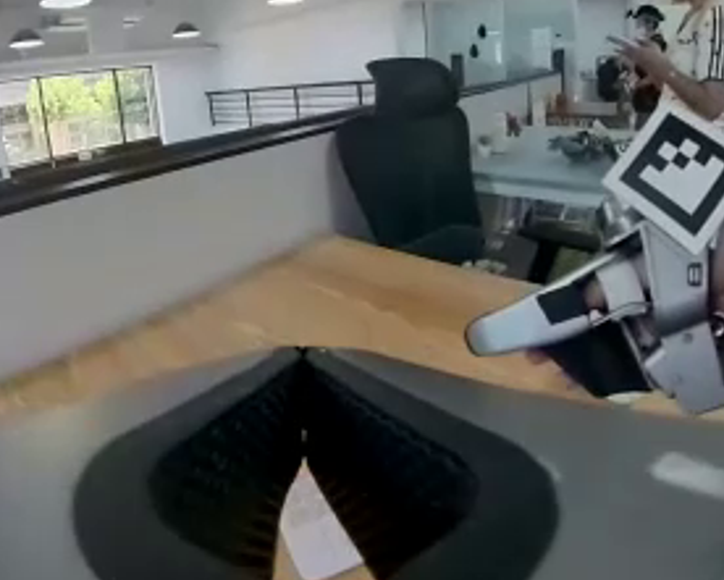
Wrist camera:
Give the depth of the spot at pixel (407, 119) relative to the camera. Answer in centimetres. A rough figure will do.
Looks like 100 cm.
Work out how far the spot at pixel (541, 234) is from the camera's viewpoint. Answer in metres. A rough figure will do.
1.18 m, roughly.
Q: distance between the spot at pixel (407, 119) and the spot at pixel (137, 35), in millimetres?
My estimate is 6159 mm.
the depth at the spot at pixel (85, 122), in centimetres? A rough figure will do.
469 cm or so.
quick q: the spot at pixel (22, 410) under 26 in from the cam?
yes
